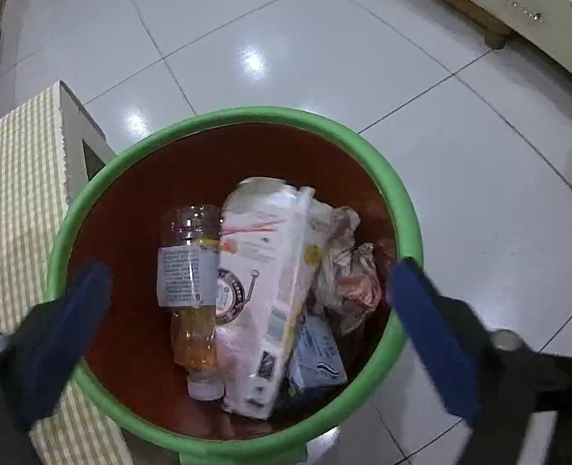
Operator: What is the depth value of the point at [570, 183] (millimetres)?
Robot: Maybe 661 mm.
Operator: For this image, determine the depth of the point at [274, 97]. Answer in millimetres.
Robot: Roughly 888 mm.
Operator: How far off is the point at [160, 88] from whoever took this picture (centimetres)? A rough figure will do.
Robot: It's 97 cm away.
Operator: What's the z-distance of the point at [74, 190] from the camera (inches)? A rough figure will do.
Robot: It's about 13 in away.
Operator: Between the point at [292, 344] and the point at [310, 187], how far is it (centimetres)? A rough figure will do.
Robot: Approximately 12 cm.
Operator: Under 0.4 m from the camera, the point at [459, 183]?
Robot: no
